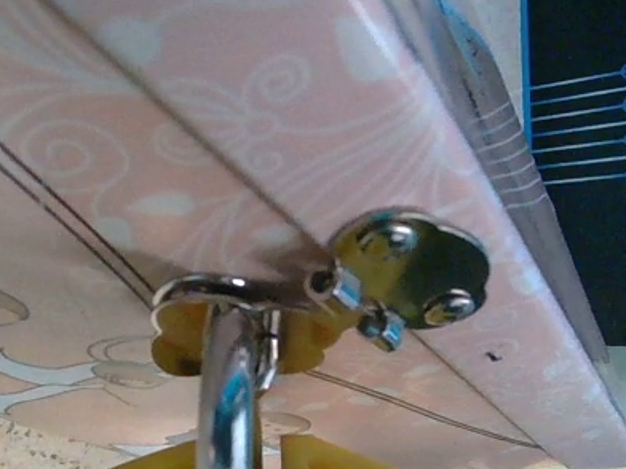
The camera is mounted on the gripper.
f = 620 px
Query: Compute the depth of the point at (542, 131) in camera coordinates. Tell me briefly.
Result: 28.4 inches, roughly.
Query: So how far away from us is the point at (594, 158) in this picture? Tell me briefly.
Result: I'd estimate 27.2 inches.
Query: What's the front-to-back distance from the point at (360, 286) to the point at (527, 96), relative to the camera? Tell me briefly.
Result: The point at (527, 96) sits 25.9 inches further back.
Query: Where along the depth axis is the point at (283, 295), counting from the camera? Tell me briefly.
Result: Maybe 2.7 inches.
Query: Guess how far the point at (499, 13) is from the lens. Tell me briefly.
Result: Roughly 23.6 inches.
Query: Depth reading at the point at (614, 241)? Tell me briefly.
Result: 26.3 inches, roughly.
Query: How far are the point at (542, 131) and the point at (283, 295) from each other? Tell me briefly.
Result: Straight line: 28.0 inches.
Query: Determine the distance from the point at (499, 13) to the point at (614, 241). Tell me briefly.
Result: About 10.2 inches.
